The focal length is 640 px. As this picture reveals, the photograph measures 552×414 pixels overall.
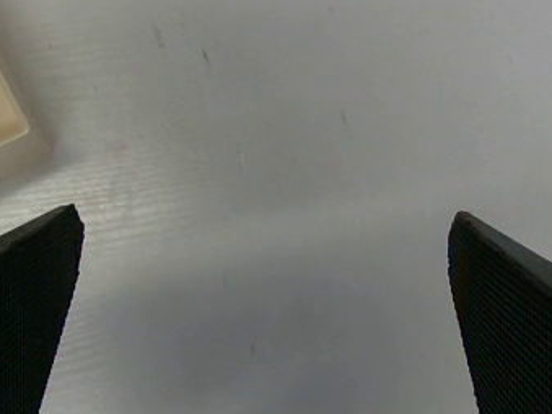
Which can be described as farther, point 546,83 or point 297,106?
point 546,83

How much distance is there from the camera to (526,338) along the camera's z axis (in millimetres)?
101

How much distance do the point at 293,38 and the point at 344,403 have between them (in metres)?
0.205

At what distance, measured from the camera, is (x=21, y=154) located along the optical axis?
0.972ft

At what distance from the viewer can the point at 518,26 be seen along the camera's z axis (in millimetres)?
392

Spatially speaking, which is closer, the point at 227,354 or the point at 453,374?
the point at 227,354

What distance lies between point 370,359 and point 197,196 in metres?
0.130

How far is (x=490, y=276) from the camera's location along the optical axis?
11.8 centimetres

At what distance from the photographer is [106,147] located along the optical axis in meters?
0.340

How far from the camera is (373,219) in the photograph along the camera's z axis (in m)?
0.365

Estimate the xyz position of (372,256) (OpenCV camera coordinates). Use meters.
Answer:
(0.054, 0.027, 0.364)

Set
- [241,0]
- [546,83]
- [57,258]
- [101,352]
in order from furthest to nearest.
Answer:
1. [546,83]
2. [241,0]
3. [101,352]
4. [57,258]

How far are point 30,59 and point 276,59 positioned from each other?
0.134 m

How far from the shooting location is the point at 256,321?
34.9 cm

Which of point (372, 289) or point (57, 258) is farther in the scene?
point (372, 289)

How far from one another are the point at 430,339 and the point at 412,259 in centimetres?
4.6

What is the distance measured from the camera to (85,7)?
0.342 metres

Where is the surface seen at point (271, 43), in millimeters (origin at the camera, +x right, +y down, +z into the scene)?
(-3, -94, 361)

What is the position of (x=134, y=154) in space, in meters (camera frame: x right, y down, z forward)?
(-0.076, -0.029, 0.343)

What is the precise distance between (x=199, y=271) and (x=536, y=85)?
0.236 meters

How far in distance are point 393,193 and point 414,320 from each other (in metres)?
0.072

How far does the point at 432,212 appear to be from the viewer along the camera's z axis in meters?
0.372

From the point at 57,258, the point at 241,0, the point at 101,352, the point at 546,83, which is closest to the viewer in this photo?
the point at 57,258
